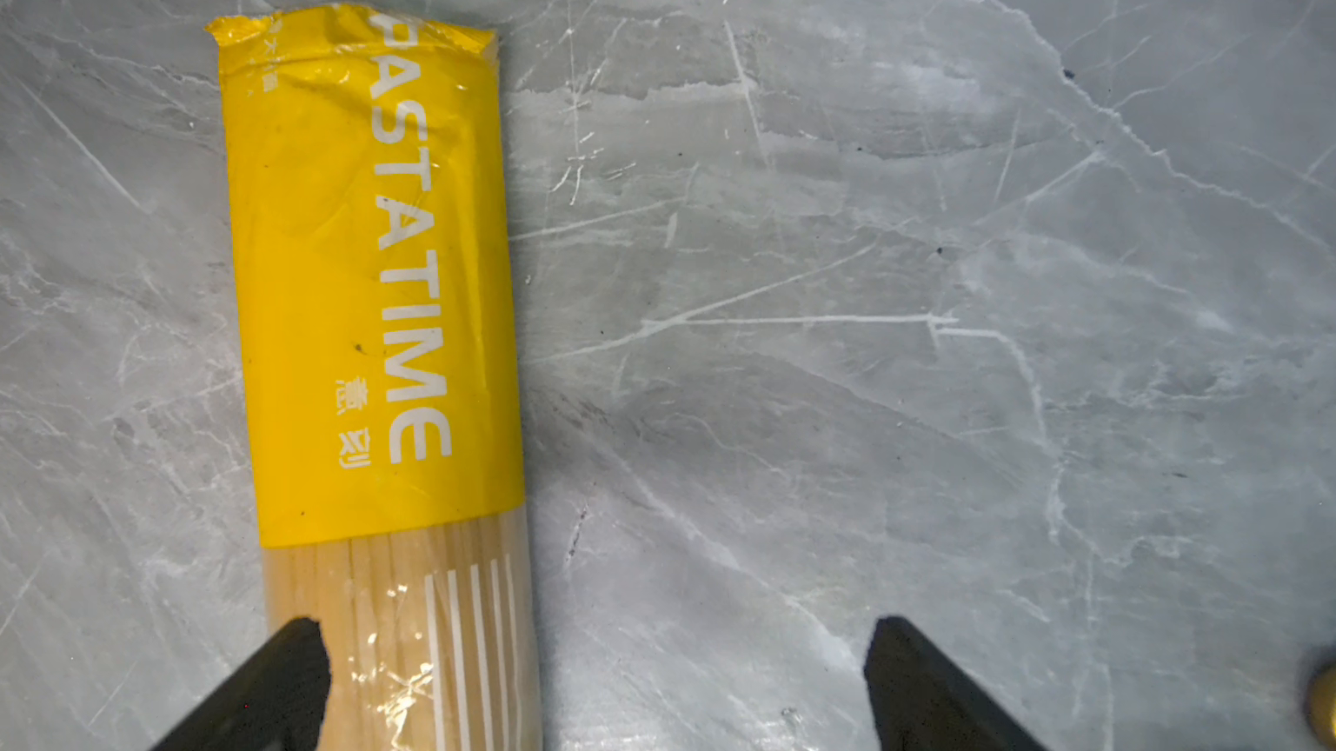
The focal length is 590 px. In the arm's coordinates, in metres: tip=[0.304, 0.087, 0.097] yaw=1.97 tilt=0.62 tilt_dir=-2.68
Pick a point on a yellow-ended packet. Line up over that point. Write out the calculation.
Yellow-ended packet: at (370, 279)
Where the gripper would land: (611, 535)
Error right in the image: about -0.063 m
Error up in the image: about 0.068 m
Image right, in the arm's axes = (cos(yaw), sin(yaw)) = (cos(1.97), sin(1.97)) = (-0.389, 0.921)
Image up, in the arm's axes = (-sin(yaw), cos(yaw)) = (-0.921, -0.389)
Move = error right * image right + error up * image up = -0.063 * (-0.389, 0.921) + 0.068 * (-0.921, -0.389) = (-0.038, -0.084) m
New position = tip + move = (0.304, 0.087) + (-0.038, -0.084) = (0.266, 0.003) m
Length of the move = sqrt((-0.038)^2 + (-0.084)^2) = 0.092 m
Lined up already (within 0.02 m)? 0.092 >= 0.02, so no
